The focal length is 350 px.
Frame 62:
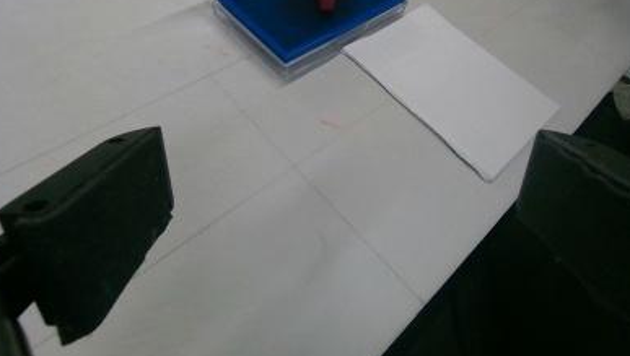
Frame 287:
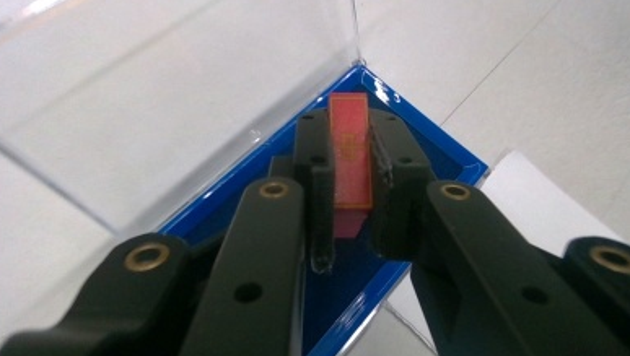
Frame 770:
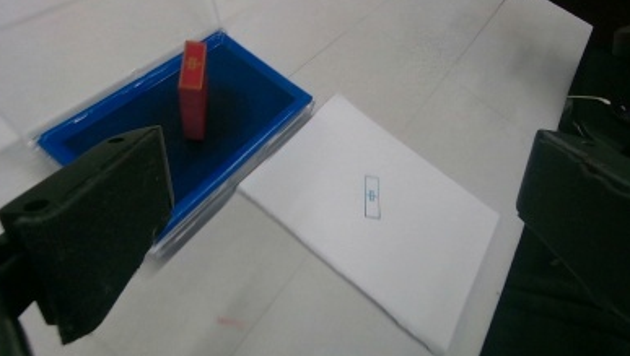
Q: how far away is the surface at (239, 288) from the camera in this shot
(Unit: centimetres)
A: 18 centimetres
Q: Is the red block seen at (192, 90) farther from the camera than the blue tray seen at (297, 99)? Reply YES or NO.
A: NO
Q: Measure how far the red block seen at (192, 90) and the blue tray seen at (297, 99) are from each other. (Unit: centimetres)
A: 8 centimetres
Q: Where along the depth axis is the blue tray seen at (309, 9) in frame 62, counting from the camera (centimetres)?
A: 27 centimetres
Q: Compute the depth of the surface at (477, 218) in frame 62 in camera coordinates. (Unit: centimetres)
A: 22 centimetres
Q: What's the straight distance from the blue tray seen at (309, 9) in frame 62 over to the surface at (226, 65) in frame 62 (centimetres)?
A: 8 centimetres
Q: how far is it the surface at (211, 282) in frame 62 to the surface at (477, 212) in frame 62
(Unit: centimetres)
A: 16 centimetres
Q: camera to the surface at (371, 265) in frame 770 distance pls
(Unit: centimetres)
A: 20 centimetres
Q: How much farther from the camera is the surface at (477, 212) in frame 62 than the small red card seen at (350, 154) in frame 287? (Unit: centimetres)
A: 11 centimetres
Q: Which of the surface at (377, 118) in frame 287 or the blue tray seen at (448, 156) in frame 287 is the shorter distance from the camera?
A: The surface at (377, 118) in frame 287
